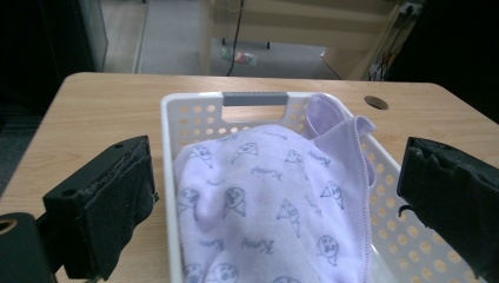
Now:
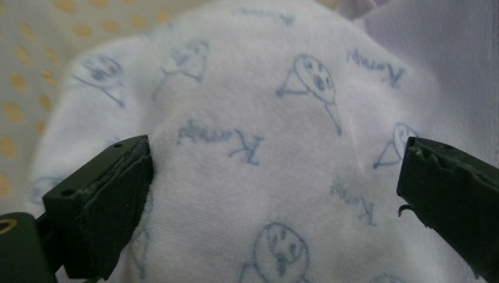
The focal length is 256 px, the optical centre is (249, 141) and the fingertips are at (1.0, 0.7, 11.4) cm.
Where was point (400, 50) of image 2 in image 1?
[328, 153]
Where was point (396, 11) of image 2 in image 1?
[325, 137]
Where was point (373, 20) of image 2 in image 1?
[317, 140]
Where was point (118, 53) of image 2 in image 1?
[208, 146]
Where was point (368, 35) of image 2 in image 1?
[316, 146]
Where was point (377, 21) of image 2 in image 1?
[319, 141]
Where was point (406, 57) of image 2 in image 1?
[331, 155]
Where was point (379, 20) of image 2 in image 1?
[319, 141]
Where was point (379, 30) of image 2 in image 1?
[320, 144]
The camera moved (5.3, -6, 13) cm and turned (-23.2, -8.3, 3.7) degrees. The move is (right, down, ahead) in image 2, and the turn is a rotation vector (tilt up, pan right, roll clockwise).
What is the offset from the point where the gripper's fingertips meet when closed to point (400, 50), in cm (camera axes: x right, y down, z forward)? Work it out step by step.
In image 1: (328, 153)
Lens distortion: small, but the point shifts too little to triangulate reliably
Depth ~ 12.0 cm
Right of the camera = (x - centre x) * depth / focal length = (400 - 249) * 12.0 / 256 = 7.1 cm
Down from the camera = (y - centre y) * depth / focal length = (50 - 141) * 12.0 / 256 = -4.3 cm
Offset = (right, down, depth) - fingertips = (7.1, -4.3, 12.0) - (1.0, 0.7, 11.4) = (6.1, -5.0, 0.6) cm
Would the fingertips close on that exact spot? no
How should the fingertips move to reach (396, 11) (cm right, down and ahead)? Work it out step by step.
In image 1: (325, 137)
Lens distortion: small
Corrected for the turn = (325, 137) rotated by (23.2, 8.3, -3.7) degrees = (374, 15)
Parallax in x = 374 - 396 = -22 px
Pixels from centre = 374 - 249 = 125 px
Depth = (focal length * move right - pixels from centre * move ahead) / parallax = (256 * 5.3 - 125 * 13) / (-22) = (1356.8 - 1625) / (-22) = -268.2 / (-22) = 12.2 cm
Right of the camera = (x - centre x) * depth / focal length = (396 - 249) * 12.2 / 256 = 7.0 cm
Down from the camera = (y - centre y) * depth / focal length = (11 - 141) * 12.2 / 256 = -6.2 cm
Offset = (right, down, depth) - fingertips = (7.0, -6.2, 12.2) - (1.0, 0.7, 11.4) = (6.0, -6.9, 0.8) cm
Would the fingertips close on that exact spot? no
